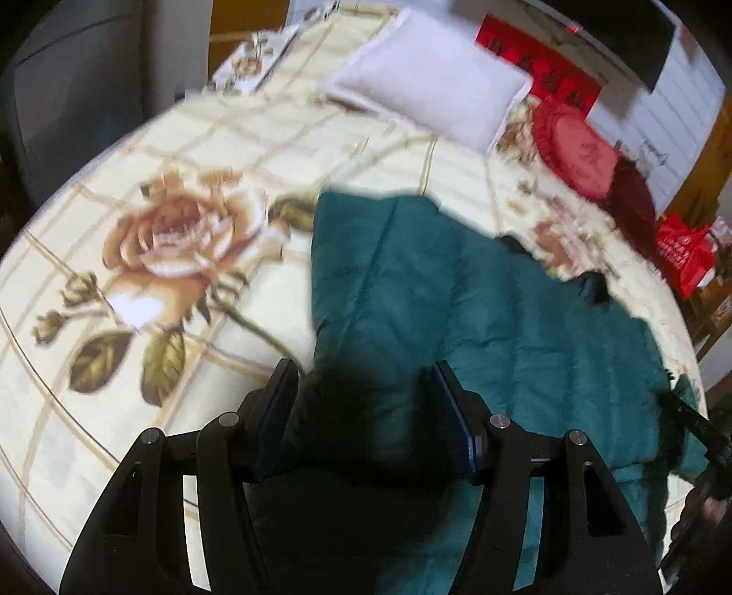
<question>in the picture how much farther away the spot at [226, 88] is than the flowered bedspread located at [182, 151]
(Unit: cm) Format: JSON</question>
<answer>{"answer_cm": 21.5}</answer>
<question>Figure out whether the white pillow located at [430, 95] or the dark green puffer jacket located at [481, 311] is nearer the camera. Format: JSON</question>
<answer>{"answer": "dark green puffer jacket"}</answer>
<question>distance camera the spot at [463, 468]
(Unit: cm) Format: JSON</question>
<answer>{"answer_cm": 6.8}</answer>
